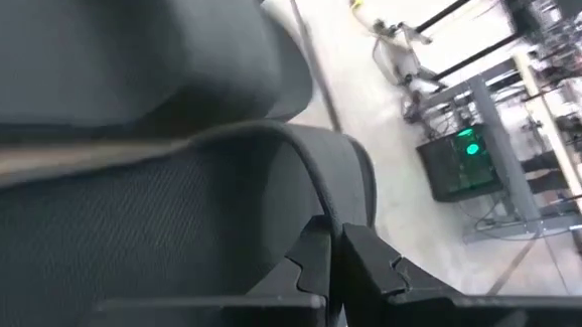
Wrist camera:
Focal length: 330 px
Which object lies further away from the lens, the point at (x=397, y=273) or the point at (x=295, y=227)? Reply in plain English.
Farther: the point at (x=295, y=227)
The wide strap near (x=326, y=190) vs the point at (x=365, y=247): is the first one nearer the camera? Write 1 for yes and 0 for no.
0
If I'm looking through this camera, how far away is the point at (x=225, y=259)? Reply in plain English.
About 12.7 centimetres from the camera.
